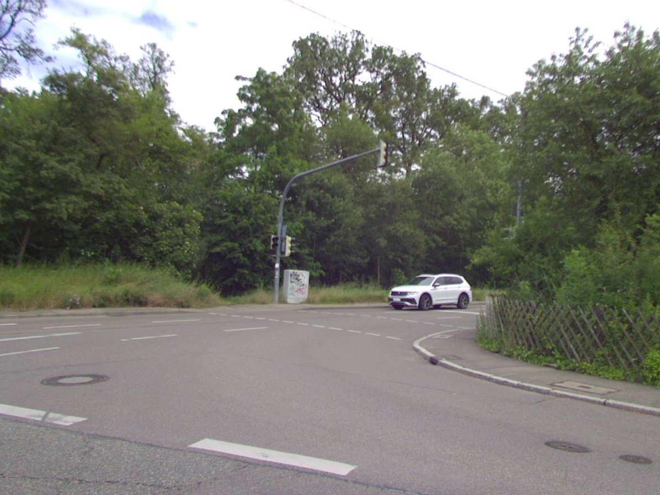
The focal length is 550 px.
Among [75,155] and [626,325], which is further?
[75,155]

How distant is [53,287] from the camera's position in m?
19.4

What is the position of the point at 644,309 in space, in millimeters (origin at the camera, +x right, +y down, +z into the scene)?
(4900, 932, 8498)

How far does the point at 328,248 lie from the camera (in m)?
31.1

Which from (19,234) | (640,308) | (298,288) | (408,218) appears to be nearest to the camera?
(640,308)

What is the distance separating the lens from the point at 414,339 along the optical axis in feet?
47.4

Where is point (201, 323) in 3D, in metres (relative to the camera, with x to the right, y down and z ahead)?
(-3.85, 2.21, 16.77)

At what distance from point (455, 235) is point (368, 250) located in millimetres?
7432

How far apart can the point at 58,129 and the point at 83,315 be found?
7463 mm

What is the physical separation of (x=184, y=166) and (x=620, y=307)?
2348cm

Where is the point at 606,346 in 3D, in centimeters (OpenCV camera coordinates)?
(446, 156, 880)

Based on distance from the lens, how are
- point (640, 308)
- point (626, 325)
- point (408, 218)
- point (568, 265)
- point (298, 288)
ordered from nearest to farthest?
point (626, 325) < point (640, 308) < point (568, 265) < point (298, 288) < point (408, 218)

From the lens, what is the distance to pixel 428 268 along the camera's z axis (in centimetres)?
4217

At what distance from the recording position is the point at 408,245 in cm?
3587

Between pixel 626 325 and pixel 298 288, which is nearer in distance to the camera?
pixel 626 325

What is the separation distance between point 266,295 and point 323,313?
5.13 m

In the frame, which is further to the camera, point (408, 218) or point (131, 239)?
point (408, 218)

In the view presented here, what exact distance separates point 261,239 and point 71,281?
1024cm

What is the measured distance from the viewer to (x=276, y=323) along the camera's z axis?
677 inches

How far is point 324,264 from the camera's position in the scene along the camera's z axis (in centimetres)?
3387

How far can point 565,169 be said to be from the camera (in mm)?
12685

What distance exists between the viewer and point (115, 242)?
77.9ft

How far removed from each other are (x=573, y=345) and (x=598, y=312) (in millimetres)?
833
